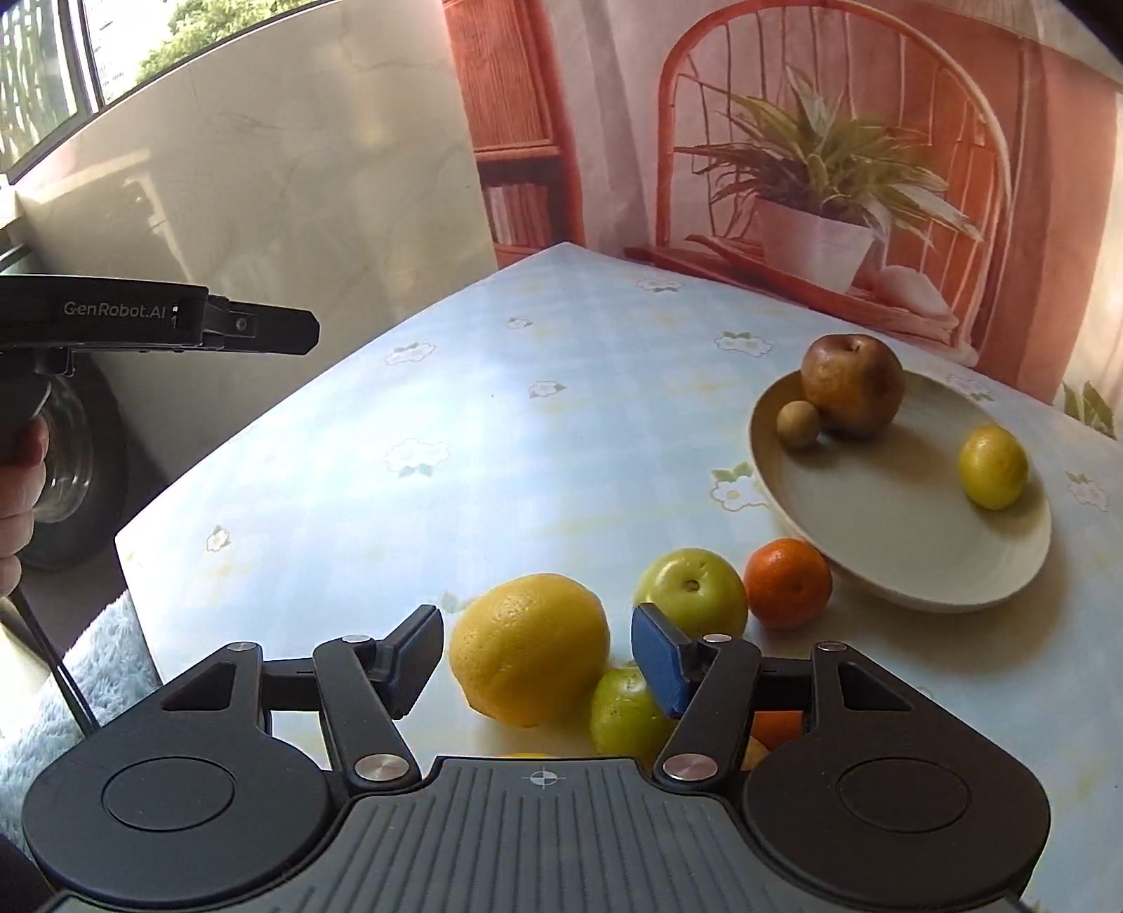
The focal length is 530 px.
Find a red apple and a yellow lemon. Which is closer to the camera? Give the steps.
Red apple: pixel (851, 375), depth ≈ 25.0 cm
Yellow lemon: pixel (528, 648), depth ≈ 17.1 cm
Compare the depths: 17.1 < 25.0
Closer: yellow lemon
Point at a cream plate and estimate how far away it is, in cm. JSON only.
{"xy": [883, 505], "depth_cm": 24.4}
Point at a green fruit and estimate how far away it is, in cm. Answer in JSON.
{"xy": [695, 588], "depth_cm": 18.9}
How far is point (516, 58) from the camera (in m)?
0.525
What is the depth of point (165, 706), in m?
0.062
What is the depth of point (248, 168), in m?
0.746
